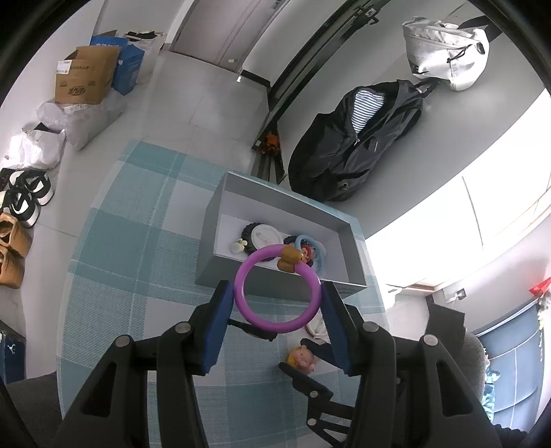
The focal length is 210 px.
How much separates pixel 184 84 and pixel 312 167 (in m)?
1.336

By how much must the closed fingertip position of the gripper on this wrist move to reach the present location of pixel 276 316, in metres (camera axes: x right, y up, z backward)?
(0.002, -0.054, -0.090)

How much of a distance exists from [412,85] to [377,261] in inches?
23.00

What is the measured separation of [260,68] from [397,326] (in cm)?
271.4

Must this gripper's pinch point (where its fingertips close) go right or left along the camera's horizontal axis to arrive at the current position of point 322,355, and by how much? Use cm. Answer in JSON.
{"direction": "right", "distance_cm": 4.7}

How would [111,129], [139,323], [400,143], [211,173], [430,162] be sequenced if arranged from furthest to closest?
[111,129], [400,143], [430,162], [211,173], [139,323]

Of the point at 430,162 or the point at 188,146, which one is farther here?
the point at 188,146

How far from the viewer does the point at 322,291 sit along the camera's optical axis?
10.9cm

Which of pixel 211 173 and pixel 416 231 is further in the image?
pixel 416 231

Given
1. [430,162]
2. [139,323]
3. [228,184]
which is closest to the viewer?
[139,323]

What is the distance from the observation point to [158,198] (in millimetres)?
211

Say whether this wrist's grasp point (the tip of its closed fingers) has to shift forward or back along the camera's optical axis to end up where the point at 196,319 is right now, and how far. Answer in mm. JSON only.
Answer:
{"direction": "back", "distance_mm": 47}

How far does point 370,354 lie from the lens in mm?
63

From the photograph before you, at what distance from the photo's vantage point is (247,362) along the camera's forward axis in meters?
0.175

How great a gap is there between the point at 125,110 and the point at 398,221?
1.288m

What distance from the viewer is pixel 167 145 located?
31.91 inches

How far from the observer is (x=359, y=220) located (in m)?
0.578

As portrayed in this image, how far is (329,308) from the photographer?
97 millimetres

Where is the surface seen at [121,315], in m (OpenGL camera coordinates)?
(-0.128, -0.067, -0.133)

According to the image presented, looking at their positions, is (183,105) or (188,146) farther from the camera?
(183,105)

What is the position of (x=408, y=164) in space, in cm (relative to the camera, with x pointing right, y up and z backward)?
(34.9, 18.4, -45.2)

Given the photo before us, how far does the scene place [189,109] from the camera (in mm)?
1040

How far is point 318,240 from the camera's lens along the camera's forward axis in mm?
307

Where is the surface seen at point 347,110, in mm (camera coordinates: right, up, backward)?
(160, 275, -393)

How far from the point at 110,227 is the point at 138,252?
0.042m

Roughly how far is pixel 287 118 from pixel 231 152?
44.2 cm

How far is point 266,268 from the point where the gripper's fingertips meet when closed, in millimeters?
38
